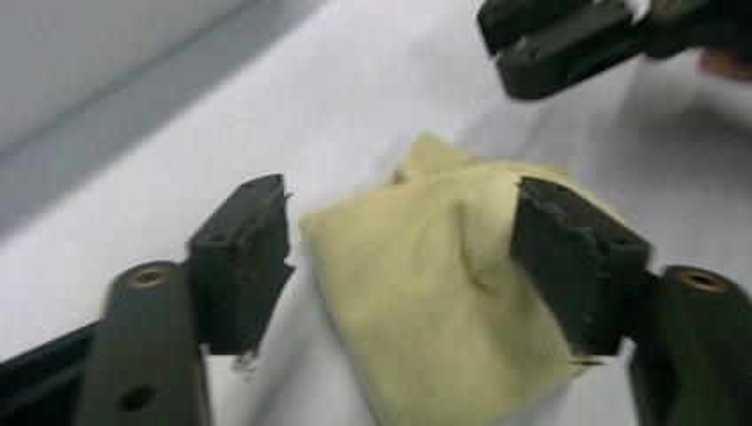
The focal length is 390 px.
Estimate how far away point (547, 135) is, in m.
0.185
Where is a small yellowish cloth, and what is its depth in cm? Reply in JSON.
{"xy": [447, 327], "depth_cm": 11.6}
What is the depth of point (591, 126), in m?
0.192
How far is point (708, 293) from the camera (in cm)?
6.5
